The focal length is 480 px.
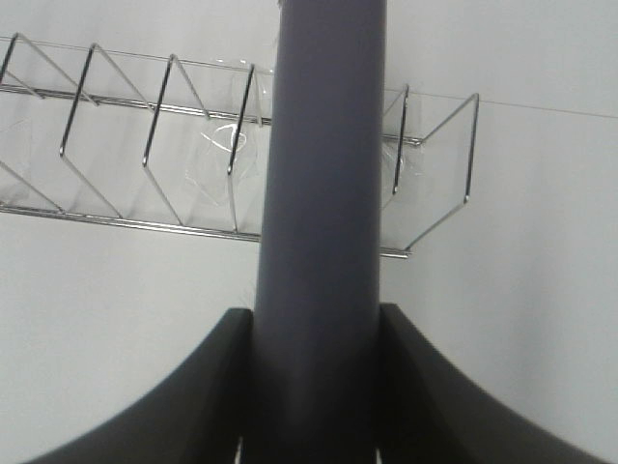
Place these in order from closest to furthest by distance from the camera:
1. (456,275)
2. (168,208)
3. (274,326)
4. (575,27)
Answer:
(274,326) → (168,208) → (456,275) → (575,27)

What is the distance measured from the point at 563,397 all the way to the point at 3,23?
0.451 meters

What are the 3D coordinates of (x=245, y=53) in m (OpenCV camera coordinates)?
(-0.045, -0.115, 0.346)

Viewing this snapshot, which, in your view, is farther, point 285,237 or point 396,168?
point 396,168

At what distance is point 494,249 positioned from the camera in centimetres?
33.2

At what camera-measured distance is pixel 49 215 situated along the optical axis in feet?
1.021

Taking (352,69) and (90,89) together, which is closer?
(352,69)

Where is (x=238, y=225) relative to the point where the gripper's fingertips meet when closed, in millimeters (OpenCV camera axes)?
(-47, -24, 200)

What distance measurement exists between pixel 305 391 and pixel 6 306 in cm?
27.5

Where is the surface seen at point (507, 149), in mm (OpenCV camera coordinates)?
(142, -47, 348)

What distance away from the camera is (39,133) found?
0.322 meters

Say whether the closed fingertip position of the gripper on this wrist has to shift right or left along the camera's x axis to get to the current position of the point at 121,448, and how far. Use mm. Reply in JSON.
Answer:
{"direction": "left", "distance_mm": 24}

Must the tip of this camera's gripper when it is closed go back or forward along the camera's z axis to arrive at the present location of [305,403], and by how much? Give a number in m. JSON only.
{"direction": "back", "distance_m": 0.027}

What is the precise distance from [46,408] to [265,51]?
268mm

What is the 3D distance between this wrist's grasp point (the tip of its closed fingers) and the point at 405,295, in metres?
0.211

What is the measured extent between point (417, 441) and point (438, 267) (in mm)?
257

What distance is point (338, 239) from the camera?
0.098 m

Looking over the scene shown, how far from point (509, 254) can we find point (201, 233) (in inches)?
8.21

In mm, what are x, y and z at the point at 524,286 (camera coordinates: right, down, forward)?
(146, 48, 329)

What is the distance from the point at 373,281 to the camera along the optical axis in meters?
0.102

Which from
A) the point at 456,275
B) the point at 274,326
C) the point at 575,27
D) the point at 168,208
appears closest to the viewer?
the point at 274,326

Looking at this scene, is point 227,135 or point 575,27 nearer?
point 227,135

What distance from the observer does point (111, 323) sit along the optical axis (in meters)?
0.301

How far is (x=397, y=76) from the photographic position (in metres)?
0.352

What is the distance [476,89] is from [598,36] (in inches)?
4.31

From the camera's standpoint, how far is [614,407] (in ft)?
1.039

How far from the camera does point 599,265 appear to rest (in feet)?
1.102
